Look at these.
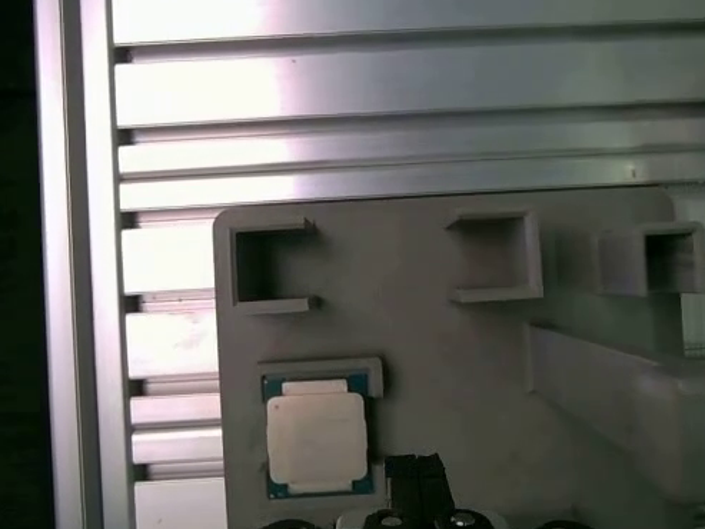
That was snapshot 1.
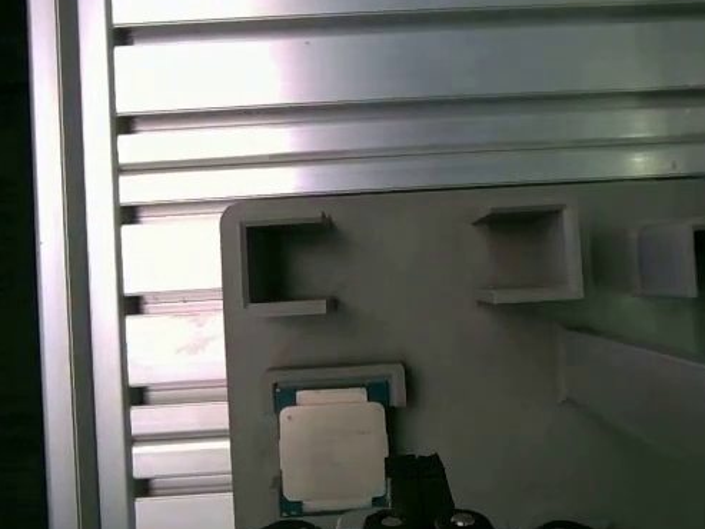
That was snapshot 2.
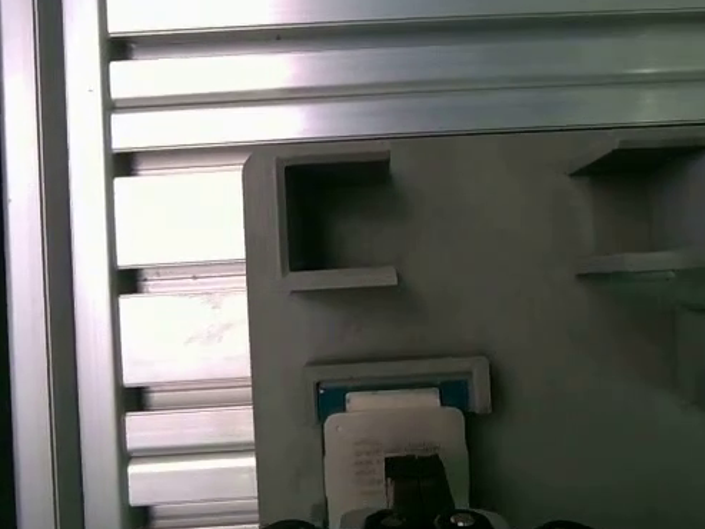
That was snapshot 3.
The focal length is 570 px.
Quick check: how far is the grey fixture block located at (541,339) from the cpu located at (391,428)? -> about 2.3 inches
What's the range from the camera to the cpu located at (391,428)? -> about 6.7 inches
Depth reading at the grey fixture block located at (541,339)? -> about 7.3 inches
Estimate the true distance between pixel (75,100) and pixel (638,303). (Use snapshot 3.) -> about 8.0 inches
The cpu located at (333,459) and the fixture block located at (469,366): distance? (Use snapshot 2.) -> about 2.7 inches
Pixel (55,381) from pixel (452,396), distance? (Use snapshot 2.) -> about 6.8 inches
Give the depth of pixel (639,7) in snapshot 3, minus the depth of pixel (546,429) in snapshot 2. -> -2.0 inches
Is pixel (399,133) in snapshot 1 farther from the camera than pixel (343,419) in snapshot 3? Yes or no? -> yes
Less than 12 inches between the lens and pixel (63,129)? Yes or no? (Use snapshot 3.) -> yes
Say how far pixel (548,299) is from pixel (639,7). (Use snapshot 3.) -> about 4.3 inches
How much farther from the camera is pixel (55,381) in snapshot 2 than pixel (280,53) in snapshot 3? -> 2.3 inches
